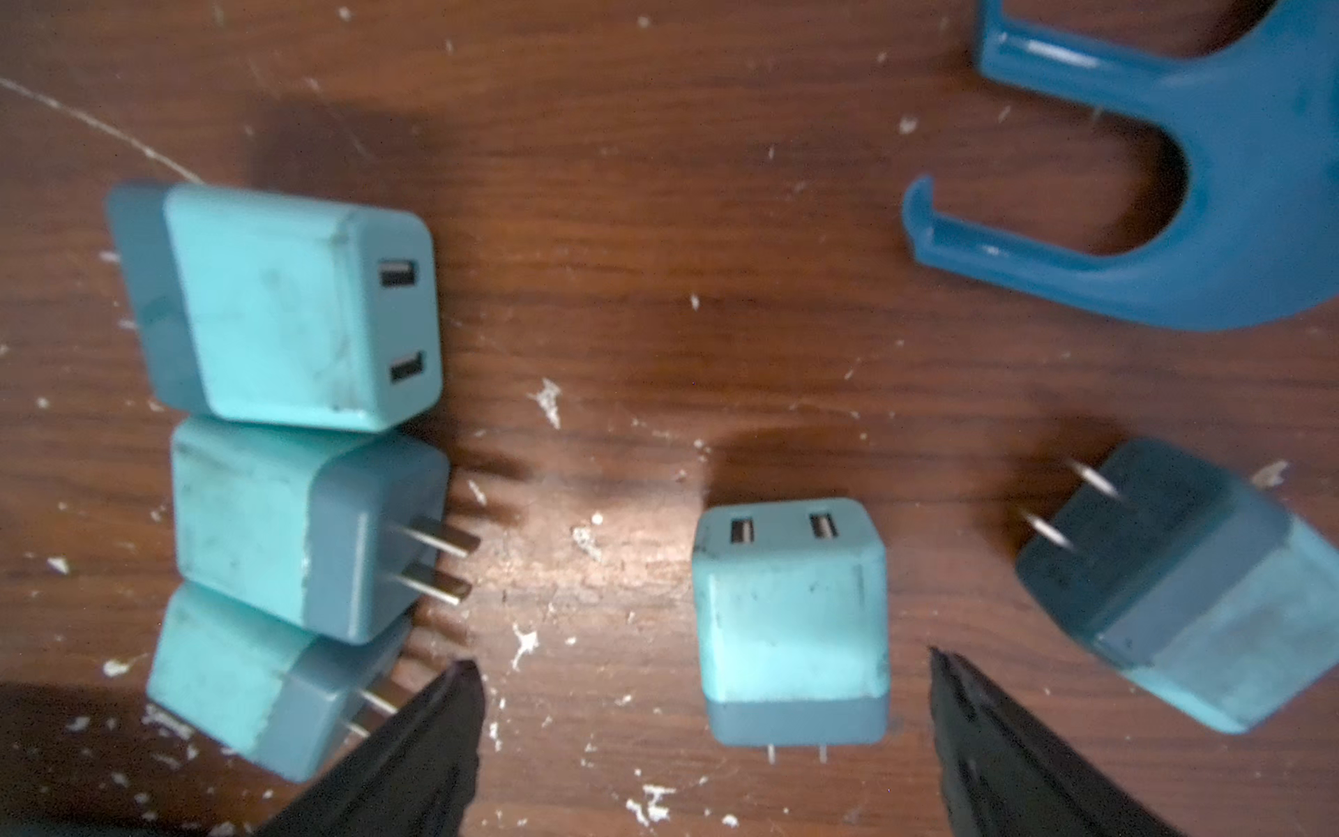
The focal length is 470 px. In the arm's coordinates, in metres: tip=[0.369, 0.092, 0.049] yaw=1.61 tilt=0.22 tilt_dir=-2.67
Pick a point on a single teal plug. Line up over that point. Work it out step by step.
Single teal plug: pixel (789, 624)
Spot straight below the gripper: (689, 671)
Offset right in the picture ≈ 0.019 m
Offset up in the picture ≈ 0.012 m
Picture right, in the arm's axes = (cos(yaw), sin(yaw)) = (cos(1.61), sin(1.61)) = (-0.039, 0.999)
Picture up, in the arm's axes = (-sin(yaw), cos(yaw)) = (-0.999, -0.039)
Move = offset right × picture right + offset up × picture up = 0.019 × (-0.039, 0.999) + 0.012 × (-0.999, -0.039) = (-0.013, 0.019) m
Goal = tip + move = (0.369, 0.092) + (-0.013, 0.019) = (0.356, 0.111) m
Distance to move = √((-0.013)² + 0.019²) = 0.023 m
Already lined up (within 0.02 m)? 0.023 ≥ 0.02, so no
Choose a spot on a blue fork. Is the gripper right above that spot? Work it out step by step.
Blue fork: pixel (1194, 240)
Spot straight below the gripper: (689, 671)
Offset right in the picture ≈ 0.092 m
Offset up in the picture ≈ 0.081 m
Picture right, in the arm's axes = (cos(yaw), sin(yaw)) = (cos(1.61), sin(1.61)) = (-0.039, 0.999)
Picture up, in the arm's axes = (-sin(yaw), cos(yaw)) = (-0.999, -0.039)
Move = offset right × picture right + offset up × picture up = 0.092 × (-0.039, 0.999) + 0.081 × (-0.999, -0.039) = (-0.085, 0.089) m
Goal = tip + move = (0.369, 0.092) + (-0.085, 0.089) = (0.284, 0.181) m
Distance to move = √((-0.085)² + 0.089²) = 0.123 m
Lined up (within 0.02 m)? 0.123 ≥ 0.02, so no
